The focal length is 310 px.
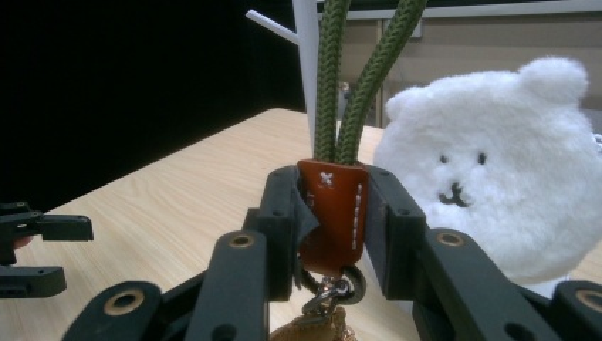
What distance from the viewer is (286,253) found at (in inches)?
2.94

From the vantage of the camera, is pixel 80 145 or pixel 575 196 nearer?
pixel 575 196

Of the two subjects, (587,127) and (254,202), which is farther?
(254,202)

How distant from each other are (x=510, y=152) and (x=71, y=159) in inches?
37.15

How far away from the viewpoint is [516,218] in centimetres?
16.3

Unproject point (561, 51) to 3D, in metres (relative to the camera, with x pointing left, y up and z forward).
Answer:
(-0.937, 0.425, 1.101)

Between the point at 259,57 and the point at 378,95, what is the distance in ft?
2.579

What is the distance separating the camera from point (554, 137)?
15.3 cm

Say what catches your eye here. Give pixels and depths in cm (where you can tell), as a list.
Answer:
- silver metal clasp [334, 291]: 9.5 cm
- doubled olive-green braided cord [367, 83]
- fluffy white bear-faced plush [497, 176]: 17.9 cm
- white upright post [305, 70]: 28.5 cm
- keychain [330, 213]: 9.1 cm
- pale wooden table [176, 213]: 38.9 cm

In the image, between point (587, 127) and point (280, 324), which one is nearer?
point (587, 127)

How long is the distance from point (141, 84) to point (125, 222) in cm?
64.7

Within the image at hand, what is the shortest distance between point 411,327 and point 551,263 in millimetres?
117

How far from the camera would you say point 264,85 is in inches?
51.16

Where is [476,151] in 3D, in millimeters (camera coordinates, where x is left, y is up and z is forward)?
(-110, 12, 193)

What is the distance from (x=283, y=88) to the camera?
1.388 m

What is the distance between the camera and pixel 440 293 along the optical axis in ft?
0.200

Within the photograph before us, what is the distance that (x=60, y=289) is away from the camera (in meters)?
0.228

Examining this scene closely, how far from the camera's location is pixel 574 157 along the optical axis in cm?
14.7
